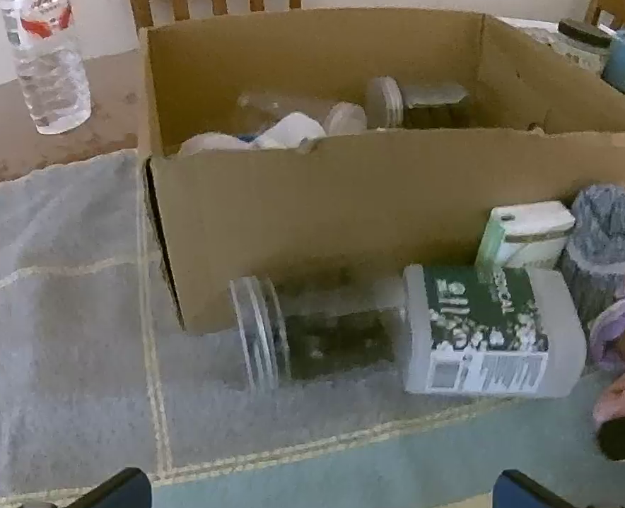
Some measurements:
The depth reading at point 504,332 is twenty-two centimetres.
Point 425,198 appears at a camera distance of twenty-four centimetres.
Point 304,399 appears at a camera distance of twenty-four centimetres.
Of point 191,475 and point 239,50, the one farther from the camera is point 239,50.
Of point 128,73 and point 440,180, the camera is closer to point 440,180.
